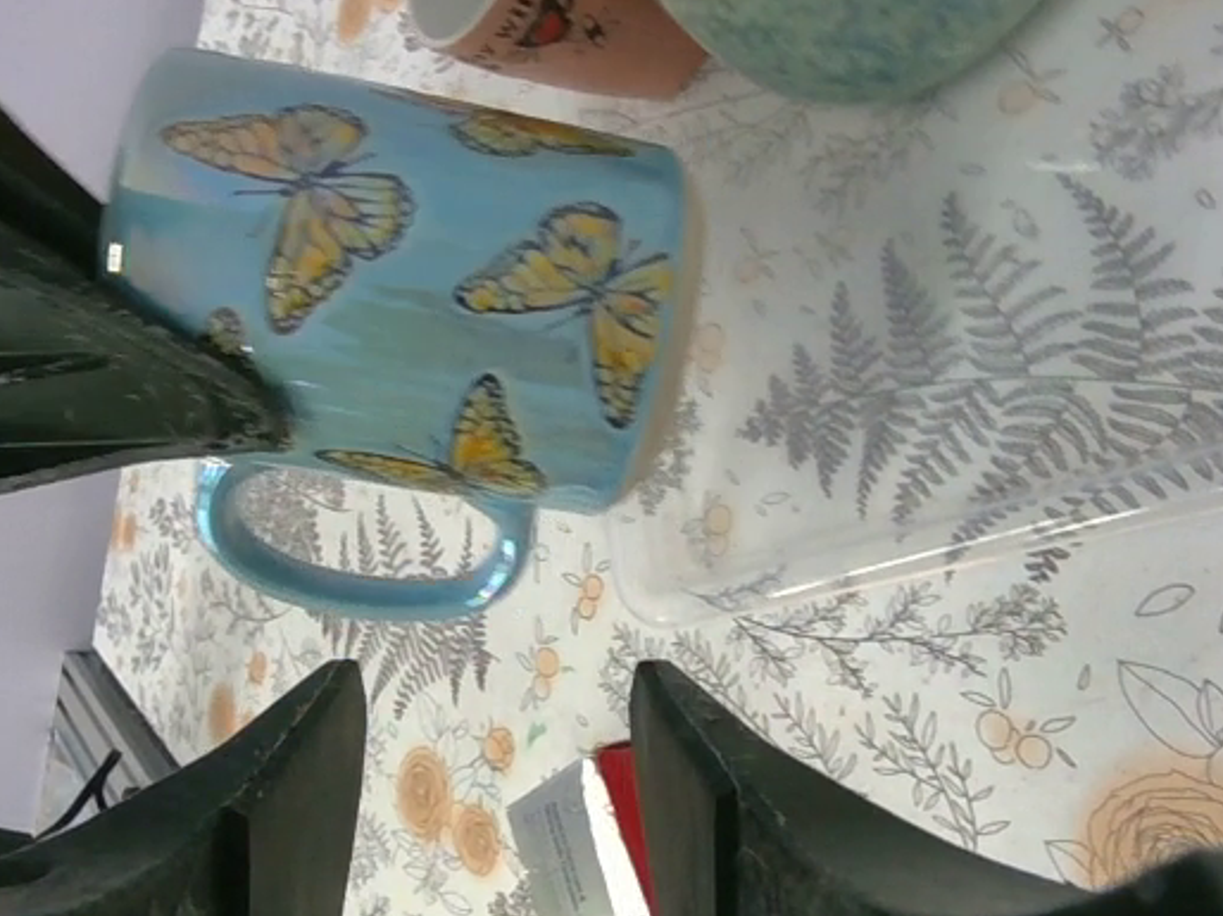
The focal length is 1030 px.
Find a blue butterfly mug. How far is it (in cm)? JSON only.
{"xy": [419, 246], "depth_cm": 19.4}
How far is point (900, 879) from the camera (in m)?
0.07
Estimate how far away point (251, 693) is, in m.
0.59
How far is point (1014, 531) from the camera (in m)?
0.25
